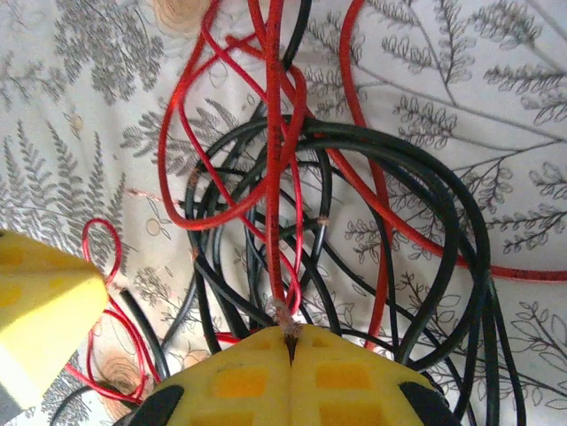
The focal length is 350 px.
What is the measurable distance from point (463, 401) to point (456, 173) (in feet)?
0.215

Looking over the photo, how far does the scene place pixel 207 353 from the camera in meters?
0.148

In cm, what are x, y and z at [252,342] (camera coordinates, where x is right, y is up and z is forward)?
(-0.8, -3.0, 8.0)

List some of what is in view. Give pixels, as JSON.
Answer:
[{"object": "red cable", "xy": [276, 177]}]

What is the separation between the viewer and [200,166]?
0.138 metres

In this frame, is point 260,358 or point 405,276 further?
point 405,276

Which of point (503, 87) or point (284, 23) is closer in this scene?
point (503, 87)

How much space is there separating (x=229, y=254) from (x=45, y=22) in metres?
0.166

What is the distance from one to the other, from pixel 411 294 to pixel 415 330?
18 millimetres

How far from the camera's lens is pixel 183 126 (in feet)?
0.464

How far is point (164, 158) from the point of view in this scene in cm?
14.4

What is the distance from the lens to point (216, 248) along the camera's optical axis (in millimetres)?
136

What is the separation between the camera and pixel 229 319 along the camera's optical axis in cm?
12.4

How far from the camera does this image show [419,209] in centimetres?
10.5

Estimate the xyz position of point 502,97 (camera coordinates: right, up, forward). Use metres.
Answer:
(0.059, 0.031, 0.093)

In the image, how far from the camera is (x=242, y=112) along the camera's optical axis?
0.131 meters

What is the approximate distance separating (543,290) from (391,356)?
4.8 cm

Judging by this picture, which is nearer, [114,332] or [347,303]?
[347,303]
